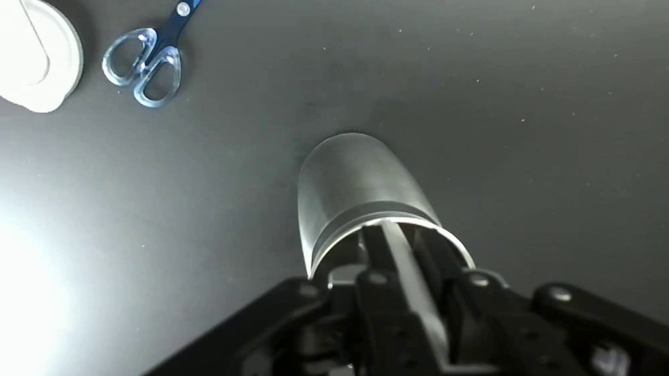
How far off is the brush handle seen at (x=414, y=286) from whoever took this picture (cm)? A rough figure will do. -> 14 centimeters, roughly.
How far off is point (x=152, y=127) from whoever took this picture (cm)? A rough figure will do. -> 43 centimeters, roughly.
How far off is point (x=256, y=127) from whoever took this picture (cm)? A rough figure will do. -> 44 centimeters, roughly.
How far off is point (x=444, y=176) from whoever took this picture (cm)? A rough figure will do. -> 46 centimeters, roughly.
